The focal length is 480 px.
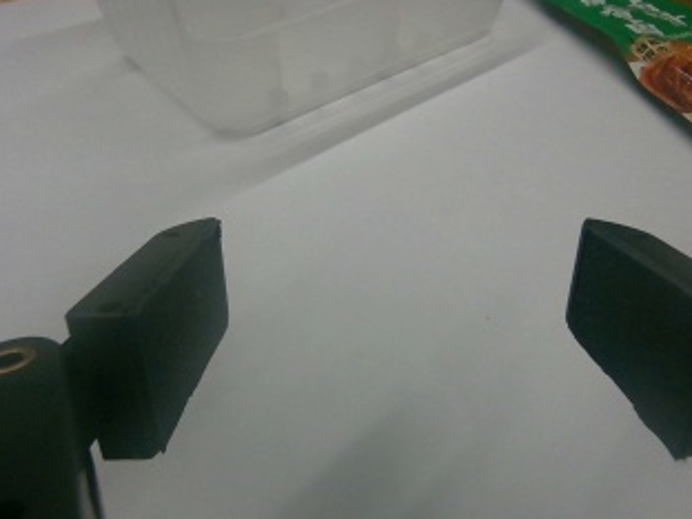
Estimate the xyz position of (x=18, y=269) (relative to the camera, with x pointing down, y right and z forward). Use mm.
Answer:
(4, -121, 183)

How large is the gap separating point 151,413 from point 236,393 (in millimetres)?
77

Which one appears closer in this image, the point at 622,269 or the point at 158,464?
the point at 622,269

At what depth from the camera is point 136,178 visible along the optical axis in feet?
0.716

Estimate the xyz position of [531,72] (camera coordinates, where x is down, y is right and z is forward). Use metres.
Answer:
(-0.116, 0.115, 0.293)

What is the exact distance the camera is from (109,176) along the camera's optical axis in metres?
0.220

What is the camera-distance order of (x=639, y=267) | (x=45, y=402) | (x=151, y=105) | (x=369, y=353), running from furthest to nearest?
(x=151, y=105), (x=369, y=353), (x=639, y=267), (x=45, y=402)

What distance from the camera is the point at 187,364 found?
0.086 metres

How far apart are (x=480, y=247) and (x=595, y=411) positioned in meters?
0.073

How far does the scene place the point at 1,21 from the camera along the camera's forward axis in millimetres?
328

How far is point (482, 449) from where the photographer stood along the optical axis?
136 millimetres

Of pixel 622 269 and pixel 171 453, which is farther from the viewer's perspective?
pixel 171 453

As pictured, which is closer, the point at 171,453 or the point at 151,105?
the point at 171,453

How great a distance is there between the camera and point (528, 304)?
0.562 feet

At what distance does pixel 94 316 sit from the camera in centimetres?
6.9

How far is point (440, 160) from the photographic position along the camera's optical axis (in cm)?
23.0

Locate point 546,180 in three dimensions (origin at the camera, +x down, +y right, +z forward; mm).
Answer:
(-37, 94, 220)

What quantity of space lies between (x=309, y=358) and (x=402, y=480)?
4.7 cm

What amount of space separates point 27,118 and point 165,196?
0.102 metres

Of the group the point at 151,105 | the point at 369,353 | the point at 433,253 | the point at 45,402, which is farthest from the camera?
the point at 151,105

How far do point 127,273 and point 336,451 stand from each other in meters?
0.083

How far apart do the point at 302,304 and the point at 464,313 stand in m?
0.057

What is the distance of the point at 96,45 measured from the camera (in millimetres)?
306
